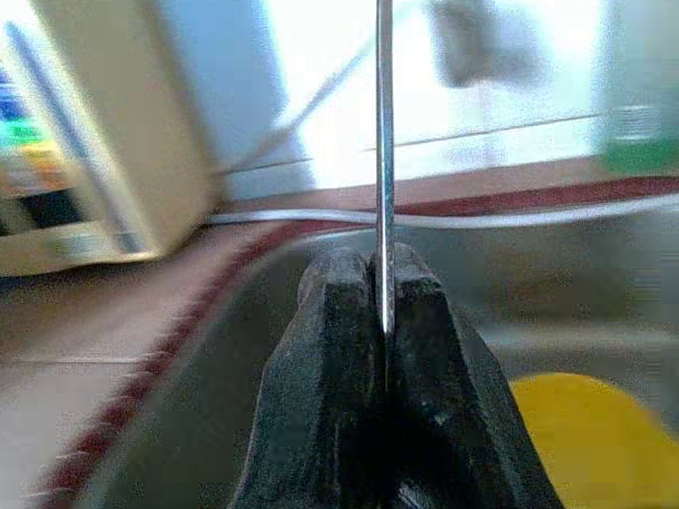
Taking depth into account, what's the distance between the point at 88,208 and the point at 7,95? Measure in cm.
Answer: 9.7
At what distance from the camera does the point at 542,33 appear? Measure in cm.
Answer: 36.9
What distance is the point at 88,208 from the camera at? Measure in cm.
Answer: 36.7
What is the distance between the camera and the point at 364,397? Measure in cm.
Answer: 5.8
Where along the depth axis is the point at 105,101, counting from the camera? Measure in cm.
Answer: 34.3
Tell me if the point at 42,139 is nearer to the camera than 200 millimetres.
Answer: No
